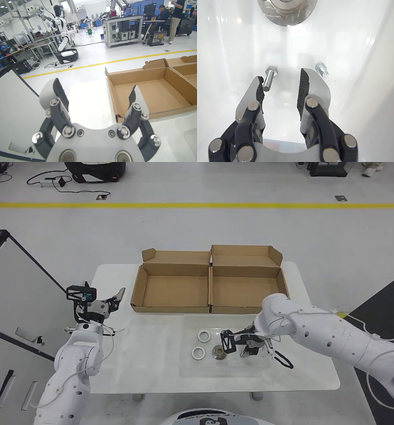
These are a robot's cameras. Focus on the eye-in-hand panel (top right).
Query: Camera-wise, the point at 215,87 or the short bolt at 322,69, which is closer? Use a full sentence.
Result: Between the point at 215,87 and the short bolt at 322,69, the one that comes first in depth is the short bolt at 322,69.
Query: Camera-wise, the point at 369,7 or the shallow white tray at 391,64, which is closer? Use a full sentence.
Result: Between the point at 369,7 and the shallow white tray at 391,64, the one that comes first in depth is the point at 369,7.
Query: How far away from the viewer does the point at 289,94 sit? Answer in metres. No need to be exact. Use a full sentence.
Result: Looking through the camera, the point at 289,94 is about 0.16 m away.
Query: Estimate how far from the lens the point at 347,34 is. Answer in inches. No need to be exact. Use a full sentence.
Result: The point at 347,34 lies at roughly 5 in from the camera.
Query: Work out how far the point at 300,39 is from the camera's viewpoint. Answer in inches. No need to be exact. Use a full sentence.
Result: Relative to the camera, the point at 300,39 sits at a depth of 5 in.
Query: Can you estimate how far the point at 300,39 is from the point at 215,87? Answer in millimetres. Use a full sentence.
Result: Between the point at 215,87 and the point at 300,39, the distance is 136 mm.
